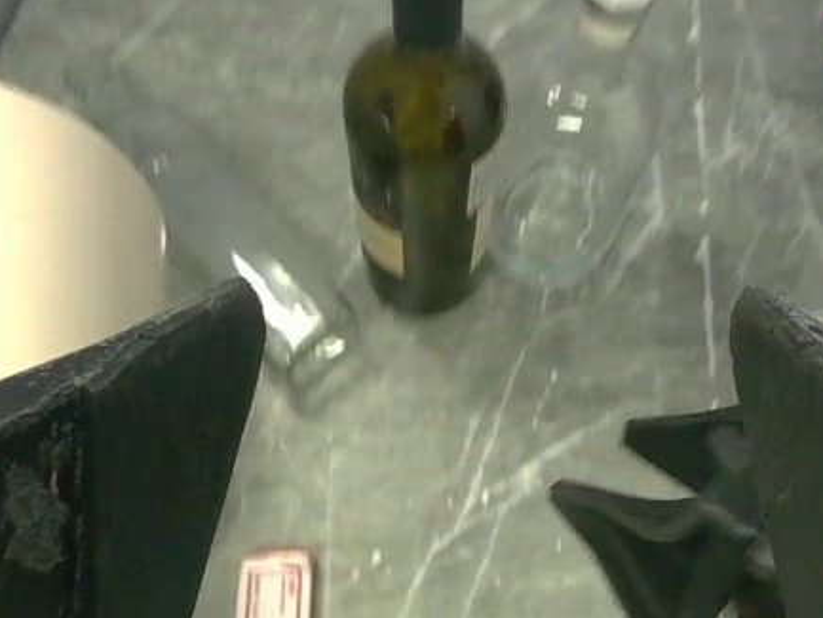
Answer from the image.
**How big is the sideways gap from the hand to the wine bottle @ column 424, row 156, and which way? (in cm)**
4.0 to the left

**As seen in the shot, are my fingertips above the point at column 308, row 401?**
yes

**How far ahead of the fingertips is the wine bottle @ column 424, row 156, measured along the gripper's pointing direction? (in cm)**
15.8

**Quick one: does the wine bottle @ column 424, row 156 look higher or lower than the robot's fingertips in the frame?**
higher

